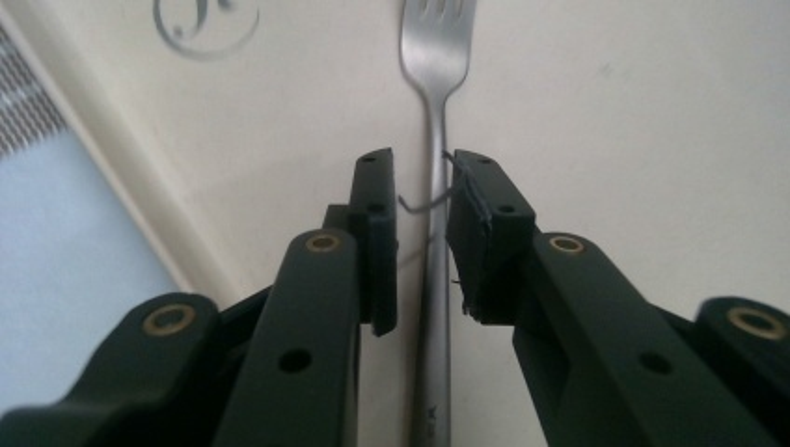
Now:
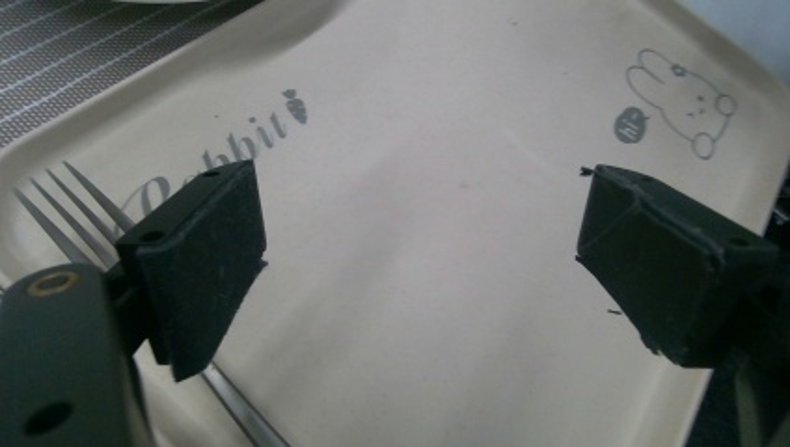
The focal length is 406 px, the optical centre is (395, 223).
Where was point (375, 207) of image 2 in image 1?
[487, 63]
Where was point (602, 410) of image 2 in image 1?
hidden
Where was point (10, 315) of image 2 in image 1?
on the gripper
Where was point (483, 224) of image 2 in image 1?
[614, 125]
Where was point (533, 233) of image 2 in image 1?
[672, 155]
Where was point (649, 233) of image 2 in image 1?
on the gripper
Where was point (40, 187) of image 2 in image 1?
out of view
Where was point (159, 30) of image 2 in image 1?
out of view
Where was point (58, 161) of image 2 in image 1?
out of view
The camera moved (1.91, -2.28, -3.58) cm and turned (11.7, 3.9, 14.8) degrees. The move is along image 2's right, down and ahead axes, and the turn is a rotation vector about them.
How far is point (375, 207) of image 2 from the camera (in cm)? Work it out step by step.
Match in image 1: (487, 63)
Lens distortion: small
With the camera's turn undone = (487, 63) rotated by (-11.7, -3.9, -14.8) degrees = (423, 140)
Parallax in y = 140 - 207 = -67 px
Pixels from centre = 140 - 223 = -83 px
Depth = (focal length * move down - pixels from centre * move ahead) / parallax = (406 * (-2.28) - (-83) * (-3.58)) / (-67) = (-925.68 - 297.14) / (-67) = -1222.82 / (-67) = 18.3 cm
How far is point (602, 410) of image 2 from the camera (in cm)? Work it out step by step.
Match in image 1: hidden, so can't triangulate
Depth by eye: about 17.0 cm
